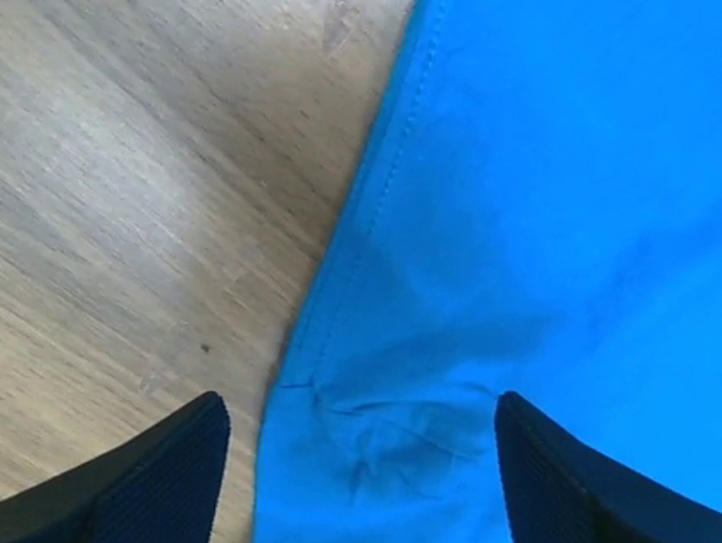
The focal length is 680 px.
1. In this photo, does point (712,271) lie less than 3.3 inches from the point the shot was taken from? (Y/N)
N
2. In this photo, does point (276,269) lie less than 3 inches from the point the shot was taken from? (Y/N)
N
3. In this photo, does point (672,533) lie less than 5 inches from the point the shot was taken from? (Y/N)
Y
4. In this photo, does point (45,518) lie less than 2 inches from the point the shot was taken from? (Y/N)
N
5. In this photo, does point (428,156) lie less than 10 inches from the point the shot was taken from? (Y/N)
Y
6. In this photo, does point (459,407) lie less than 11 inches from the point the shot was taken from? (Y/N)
Y
